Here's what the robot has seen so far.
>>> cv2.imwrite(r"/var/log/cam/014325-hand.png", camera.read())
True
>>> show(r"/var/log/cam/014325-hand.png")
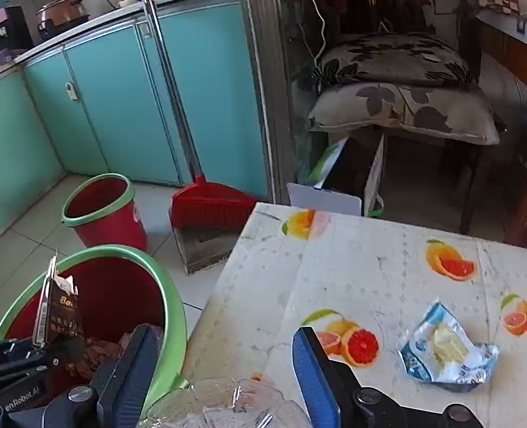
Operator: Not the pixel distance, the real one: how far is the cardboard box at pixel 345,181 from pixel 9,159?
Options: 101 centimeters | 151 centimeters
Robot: 151 centimeters
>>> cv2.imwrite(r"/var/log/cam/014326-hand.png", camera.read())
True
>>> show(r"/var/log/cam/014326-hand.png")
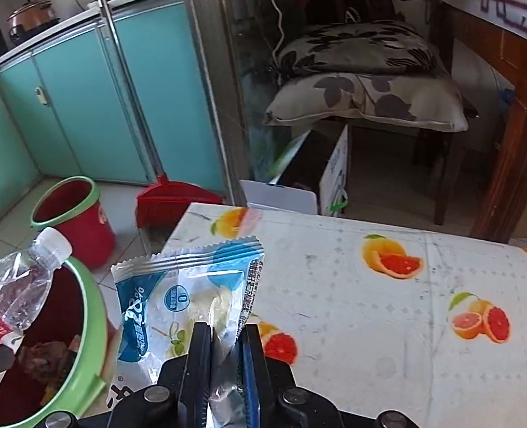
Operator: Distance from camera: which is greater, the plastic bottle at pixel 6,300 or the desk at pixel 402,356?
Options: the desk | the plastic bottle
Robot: the desk
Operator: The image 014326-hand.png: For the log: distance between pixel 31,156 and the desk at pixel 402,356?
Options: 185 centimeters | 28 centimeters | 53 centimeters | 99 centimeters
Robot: 185 centimeters
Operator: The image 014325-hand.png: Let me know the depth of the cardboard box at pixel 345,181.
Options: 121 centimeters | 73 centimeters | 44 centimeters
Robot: 73 centimeters
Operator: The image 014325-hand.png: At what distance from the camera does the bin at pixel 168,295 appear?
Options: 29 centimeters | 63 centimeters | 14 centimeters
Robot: 29 centimeters
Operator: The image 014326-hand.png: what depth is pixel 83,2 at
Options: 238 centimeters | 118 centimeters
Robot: 118 centimeters
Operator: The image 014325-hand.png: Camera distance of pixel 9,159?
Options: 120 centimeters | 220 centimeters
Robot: 120 centimeters
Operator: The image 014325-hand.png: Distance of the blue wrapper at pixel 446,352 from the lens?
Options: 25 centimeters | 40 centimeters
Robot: 25 centimeters
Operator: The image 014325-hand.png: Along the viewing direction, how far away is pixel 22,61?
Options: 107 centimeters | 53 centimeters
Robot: 107 centimeters
